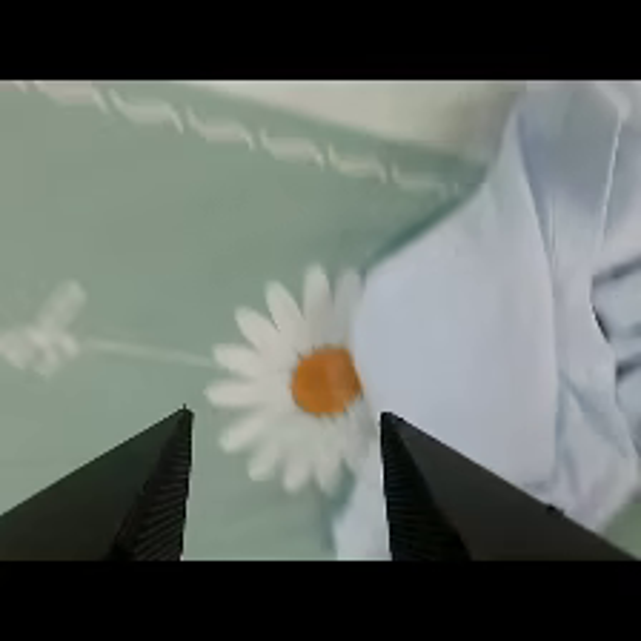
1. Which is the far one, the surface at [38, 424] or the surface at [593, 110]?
the surface at [593, 110]
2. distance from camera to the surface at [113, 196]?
around 315 mm
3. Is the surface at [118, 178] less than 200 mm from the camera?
no
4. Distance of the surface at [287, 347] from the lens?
around 343 mm
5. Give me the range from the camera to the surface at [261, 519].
around 353 mm
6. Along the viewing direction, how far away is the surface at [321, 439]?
around 355 mm
